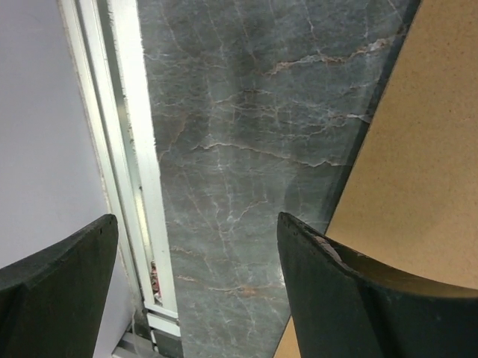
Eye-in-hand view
What lateral correction lines the TCP up with the brown backing board at column 422, row 215? Reply in plain English.
9.1 cm right, more or less.
